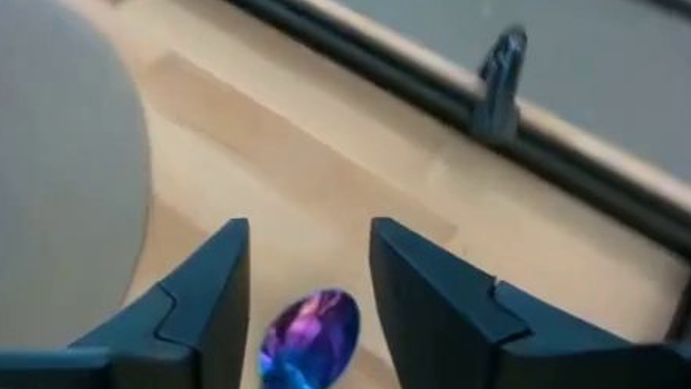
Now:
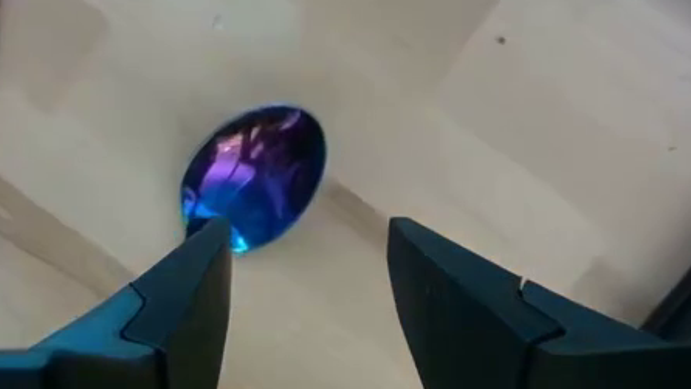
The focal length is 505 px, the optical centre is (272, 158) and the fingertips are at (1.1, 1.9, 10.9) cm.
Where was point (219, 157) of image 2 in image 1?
[299, 316]
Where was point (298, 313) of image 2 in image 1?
out of view
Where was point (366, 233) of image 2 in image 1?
out of view
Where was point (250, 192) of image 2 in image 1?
[317, 342]
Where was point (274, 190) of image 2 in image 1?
[334, 337]
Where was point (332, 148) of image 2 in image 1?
[363, 315]
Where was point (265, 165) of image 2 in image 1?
[327, 322]
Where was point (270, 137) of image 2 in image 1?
[326, 306]
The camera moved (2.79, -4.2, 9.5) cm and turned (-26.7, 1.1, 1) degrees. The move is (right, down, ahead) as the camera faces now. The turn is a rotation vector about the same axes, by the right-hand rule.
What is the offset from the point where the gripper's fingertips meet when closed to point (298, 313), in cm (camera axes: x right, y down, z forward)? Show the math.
Match in image 1: out of view, so can't triangulate
Depth ≈ 19.4 cm
Right of the camera = (x − centre x) × depth / focal length = (298 − 272) × 19.4 / 505 = 1.0 cm
Down from the camera = (y − centre y) × depth / focal length = (313 − 158) × 19.4 / 505 = 6.0 cm
Offset = (right, down, depth) − fingertips = (1.0, 6.0, 19.4) − (1.1, 1.9, 10.9) = (-0.1, 4.1, 8.5) cm
Is that point where the fingertips would close? no
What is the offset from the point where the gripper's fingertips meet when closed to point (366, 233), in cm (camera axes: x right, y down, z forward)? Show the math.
Match in image 1: out of view, so can't triangulate
Depth ≈ 19.0 cm
Right of the camera = (x − centre x) × depth / focal length = (366 − 272) × 19.0 / 505 = 3.5 cm
Down from the camera = (y − centre y) × depth / focal length = (233 − 158) × 19.0 / 505 = 2.8 cm
Offset = (right, down, depth) − fingertips = (3.5, 2.8, 19.0) − (1.1, 1.9, 10.9) = (2.4, 0.9, 8.1) cm
Is that point where the fingertips would close? no
